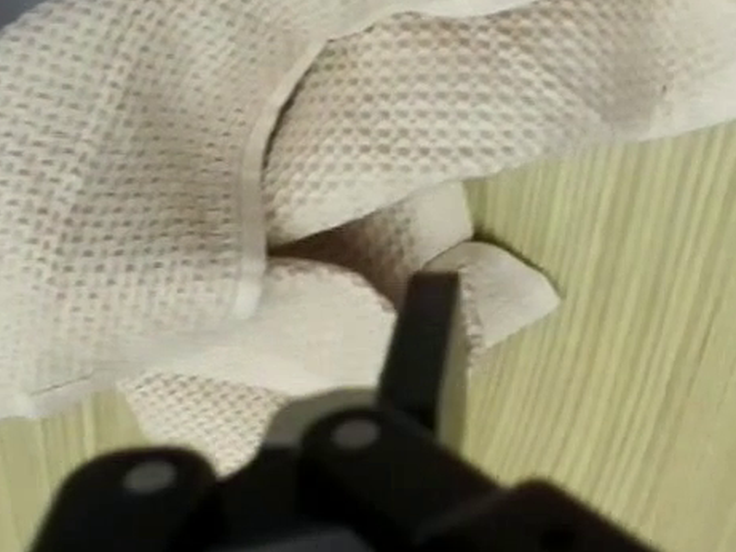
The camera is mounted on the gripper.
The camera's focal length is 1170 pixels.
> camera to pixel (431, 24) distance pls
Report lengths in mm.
336 millimeters
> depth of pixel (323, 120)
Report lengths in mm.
350 millimeters
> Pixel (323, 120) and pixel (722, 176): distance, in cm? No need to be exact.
14 centimeters
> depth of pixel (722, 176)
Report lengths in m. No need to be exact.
0.39 meters
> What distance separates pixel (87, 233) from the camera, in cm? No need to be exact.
33 centimeters
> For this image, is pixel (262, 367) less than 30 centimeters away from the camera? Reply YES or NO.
NO
